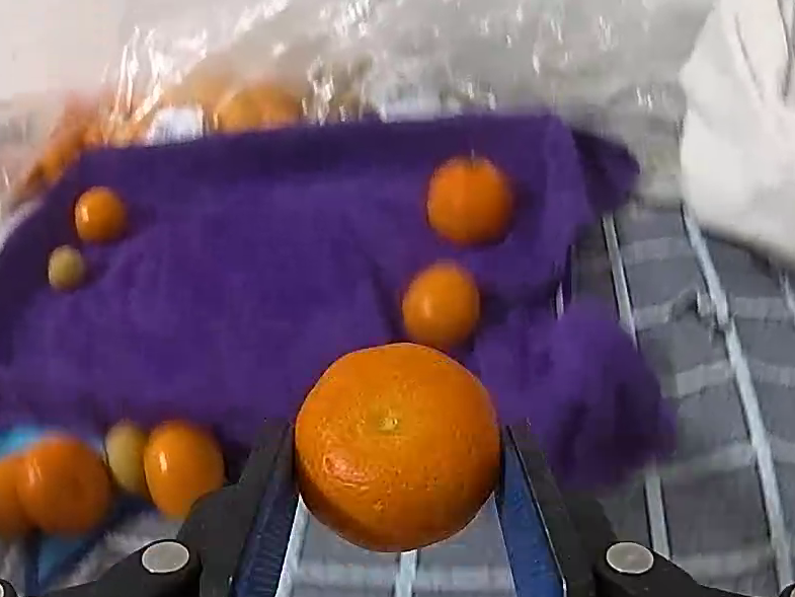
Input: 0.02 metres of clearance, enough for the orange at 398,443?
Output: No.
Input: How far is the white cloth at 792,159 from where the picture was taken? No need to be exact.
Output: About 0.23 metres.
